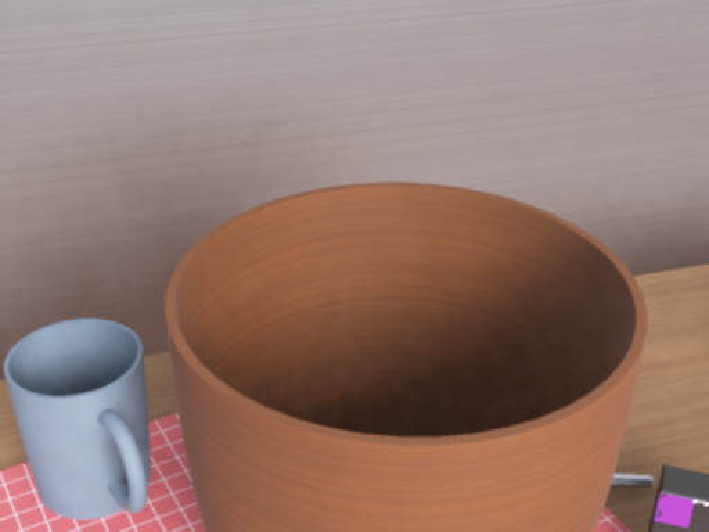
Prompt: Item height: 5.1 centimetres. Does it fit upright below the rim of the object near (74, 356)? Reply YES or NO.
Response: YES.

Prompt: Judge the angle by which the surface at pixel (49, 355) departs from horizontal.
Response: 88 degrees.

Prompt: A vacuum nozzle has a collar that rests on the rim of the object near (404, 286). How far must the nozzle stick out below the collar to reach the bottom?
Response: 17.0 centimetres.

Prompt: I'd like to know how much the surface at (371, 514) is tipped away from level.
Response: 89 degrees.

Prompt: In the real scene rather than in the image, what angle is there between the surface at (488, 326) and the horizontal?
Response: 85 degrees.

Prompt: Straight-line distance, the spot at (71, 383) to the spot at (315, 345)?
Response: 15.0 centimetres.

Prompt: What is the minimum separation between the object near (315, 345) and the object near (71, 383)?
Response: 3.0 centimetres.

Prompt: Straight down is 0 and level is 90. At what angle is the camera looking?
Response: 59 degrees.

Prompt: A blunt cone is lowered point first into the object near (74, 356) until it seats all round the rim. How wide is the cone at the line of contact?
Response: 7.0 centimetres.

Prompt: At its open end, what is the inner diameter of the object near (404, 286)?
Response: 20.7 centimetres.

